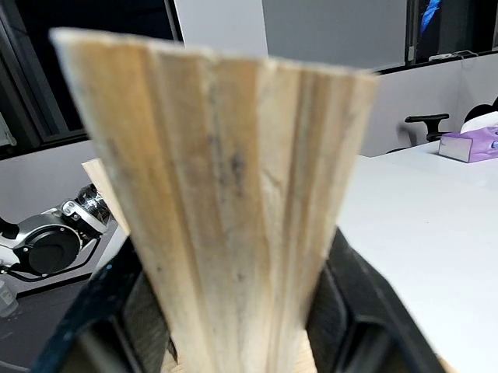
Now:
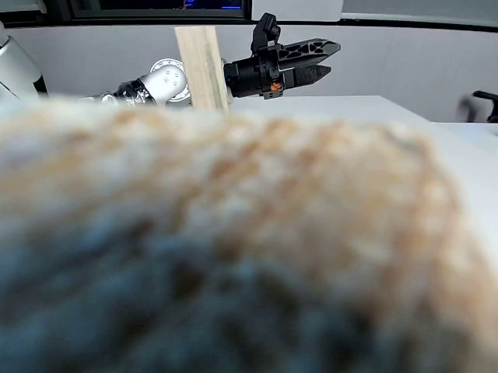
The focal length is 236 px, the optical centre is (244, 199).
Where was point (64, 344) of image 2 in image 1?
on the gripper
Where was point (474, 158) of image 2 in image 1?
[415, 180]
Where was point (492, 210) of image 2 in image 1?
[444, 226]
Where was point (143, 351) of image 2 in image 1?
on the gripper
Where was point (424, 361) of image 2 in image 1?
out of view
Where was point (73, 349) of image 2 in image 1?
on the gripper
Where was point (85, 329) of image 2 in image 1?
on the gripper
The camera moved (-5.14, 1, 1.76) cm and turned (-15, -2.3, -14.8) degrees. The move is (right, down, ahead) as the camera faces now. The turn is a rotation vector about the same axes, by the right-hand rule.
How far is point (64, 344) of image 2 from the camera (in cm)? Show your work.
Match in image 1: it moves with the camera, so can't triangulate
Depth: about 6.2 cm
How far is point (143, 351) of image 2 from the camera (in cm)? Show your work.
Match in image 1: it moves with the camera, so can't triangulate
Depth: about 6.1 cm
